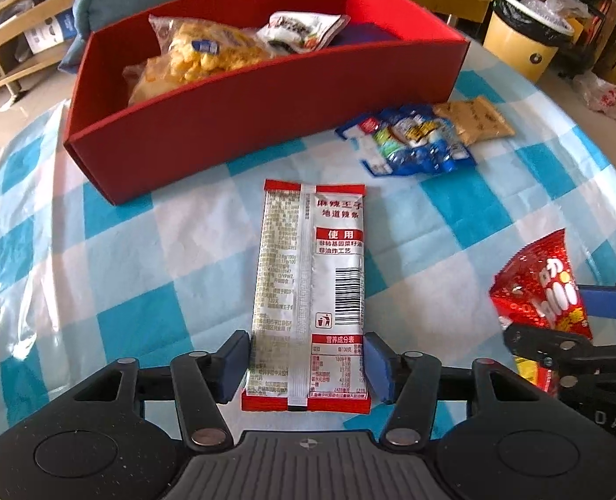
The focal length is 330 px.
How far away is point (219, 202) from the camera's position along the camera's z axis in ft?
0.677

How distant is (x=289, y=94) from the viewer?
0.628 feet

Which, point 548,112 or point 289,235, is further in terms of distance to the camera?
point 548,112

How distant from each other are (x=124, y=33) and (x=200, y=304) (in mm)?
278

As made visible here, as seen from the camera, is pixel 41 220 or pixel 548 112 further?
pixel 548 112

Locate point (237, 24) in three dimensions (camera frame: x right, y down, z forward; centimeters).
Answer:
(-7.3, -23.8, 28.2)

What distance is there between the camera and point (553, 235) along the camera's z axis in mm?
162

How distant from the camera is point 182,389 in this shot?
78 millimetres

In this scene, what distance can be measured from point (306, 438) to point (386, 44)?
8.60 inches

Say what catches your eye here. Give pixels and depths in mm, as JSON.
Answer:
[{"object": "silver-and-red spicy strip packet", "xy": [309, 293], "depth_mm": 162}, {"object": "red box", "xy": [238, 112], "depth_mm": 188}]

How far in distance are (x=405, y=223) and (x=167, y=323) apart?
0.512 ft

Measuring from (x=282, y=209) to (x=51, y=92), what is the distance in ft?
3.598

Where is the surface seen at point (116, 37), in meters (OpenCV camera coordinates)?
(-0.186, -0.211, 0.233)

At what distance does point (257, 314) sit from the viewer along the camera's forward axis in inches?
6.18

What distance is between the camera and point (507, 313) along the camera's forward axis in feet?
0.496

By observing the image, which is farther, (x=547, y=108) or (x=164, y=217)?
(x=547, y=108)

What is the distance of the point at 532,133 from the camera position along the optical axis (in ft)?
0.831

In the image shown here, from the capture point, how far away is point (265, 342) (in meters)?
0.151
